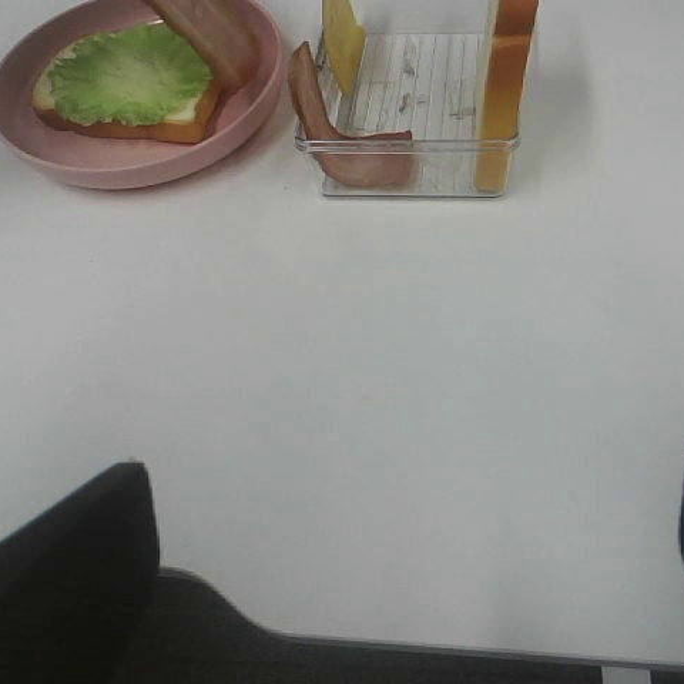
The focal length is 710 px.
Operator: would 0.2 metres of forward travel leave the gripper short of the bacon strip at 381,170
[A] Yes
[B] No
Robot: [A]
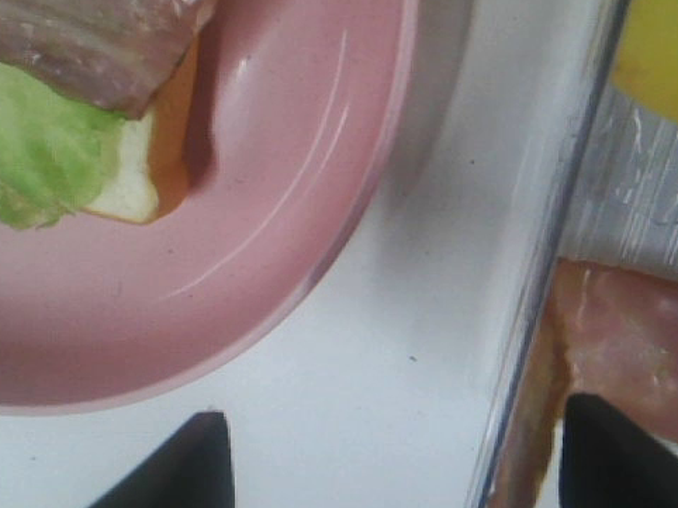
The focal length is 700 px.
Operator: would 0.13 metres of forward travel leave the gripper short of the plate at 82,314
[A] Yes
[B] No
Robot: [B]
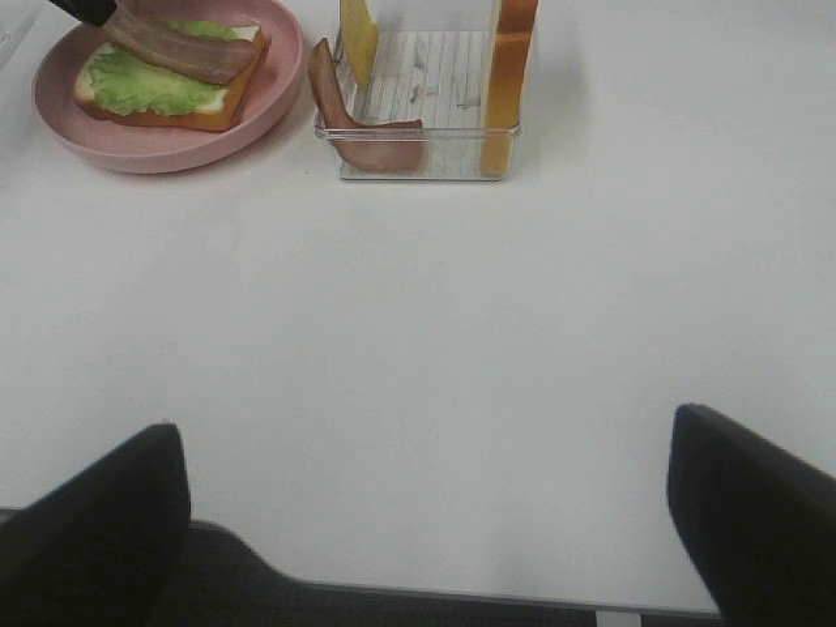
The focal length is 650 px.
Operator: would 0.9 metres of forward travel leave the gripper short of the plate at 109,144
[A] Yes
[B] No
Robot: [B]
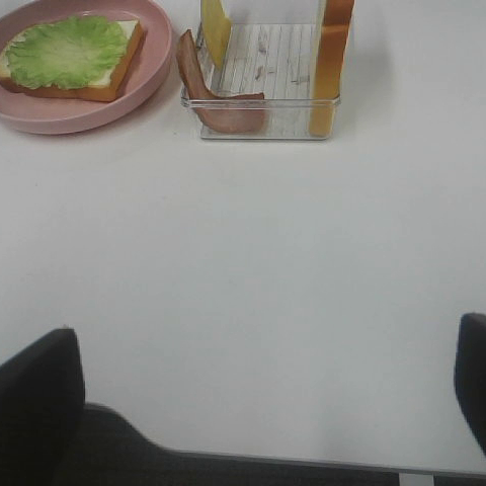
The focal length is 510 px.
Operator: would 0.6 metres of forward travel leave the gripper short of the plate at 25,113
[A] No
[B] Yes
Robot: [A]
